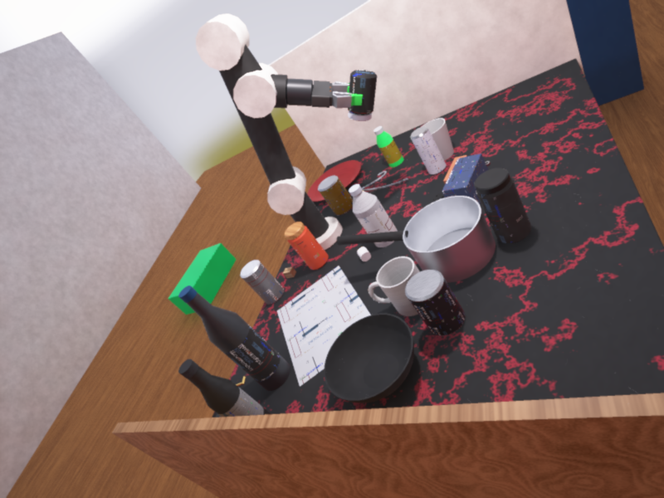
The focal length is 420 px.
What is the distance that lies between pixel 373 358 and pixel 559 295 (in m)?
0.353

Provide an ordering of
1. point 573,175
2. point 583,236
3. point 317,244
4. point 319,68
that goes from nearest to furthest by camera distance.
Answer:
point 583,236, point 573,175, point 317,244, point 319,68

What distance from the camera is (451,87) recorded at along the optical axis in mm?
1396

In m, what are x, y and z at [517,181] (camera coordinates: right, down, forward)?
(0.438, -0.160, 0.986)

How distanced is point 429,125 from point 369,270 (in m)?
0.506

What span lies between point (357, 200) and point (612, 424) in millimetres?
731

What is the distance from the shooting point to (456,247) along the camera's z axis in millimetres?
806

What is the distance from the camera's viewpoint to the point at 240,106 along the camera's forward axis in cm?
99.6

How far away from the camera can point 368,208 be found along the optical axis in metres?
1.023

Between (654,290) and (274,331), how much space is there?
31.36 inches

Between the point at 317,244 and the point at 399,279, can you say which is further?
the point at 317,244

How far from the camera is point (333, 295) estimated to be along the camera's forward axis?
105.7cm

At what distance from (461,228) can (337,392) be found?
1.543ft

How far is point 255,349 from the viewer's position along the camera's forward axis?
87.1cm

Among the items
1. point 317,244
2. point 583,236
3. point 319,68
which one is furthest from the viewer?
point 319,68

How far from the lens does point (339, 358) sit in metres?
0.833

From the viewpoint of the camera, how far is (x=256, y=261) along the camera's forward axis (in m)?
1.149

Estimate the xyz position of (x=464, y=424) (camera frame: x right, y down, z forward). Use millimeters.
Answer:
(141, 187, 446)

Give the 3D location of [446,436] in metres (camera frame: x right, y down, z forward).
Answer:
(0.130, 0.212, 0.474)

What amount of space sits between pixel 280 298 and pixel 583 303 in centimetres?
75.2

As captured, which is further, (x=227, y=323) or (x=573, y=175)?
(x=573, y=175)

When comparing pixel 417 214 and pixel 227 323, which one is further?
pixel 417 214

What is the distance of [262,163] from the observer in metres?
1.116
